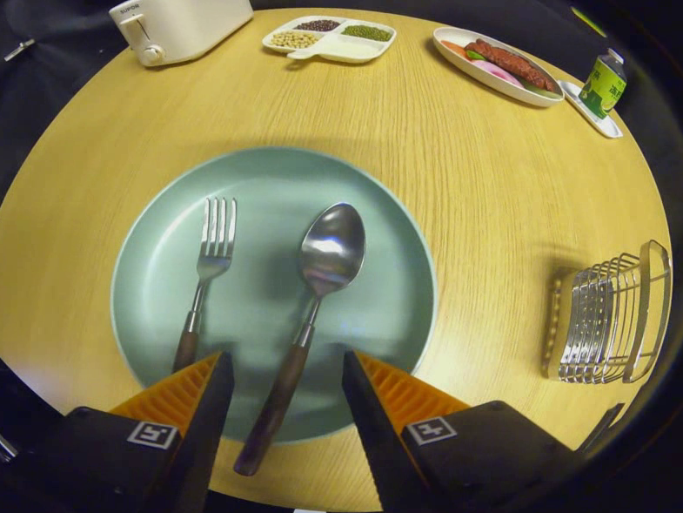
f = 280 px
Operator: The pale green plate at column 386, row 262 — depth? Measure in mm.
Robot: 177 millimeters
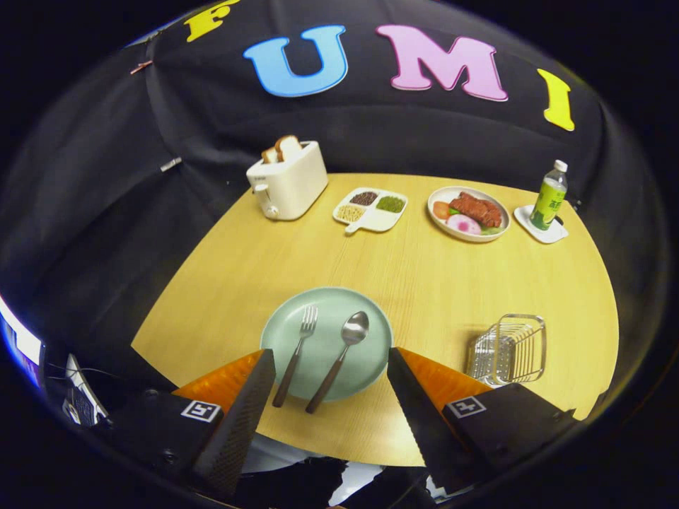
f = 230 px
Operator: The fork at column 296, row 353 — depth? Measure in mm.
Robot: 309 millimeters
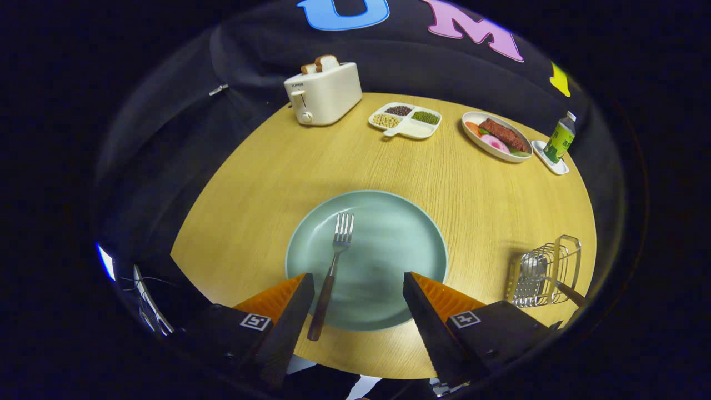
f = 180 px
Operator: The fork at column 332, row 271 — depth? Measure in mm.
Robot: 215 millimeters
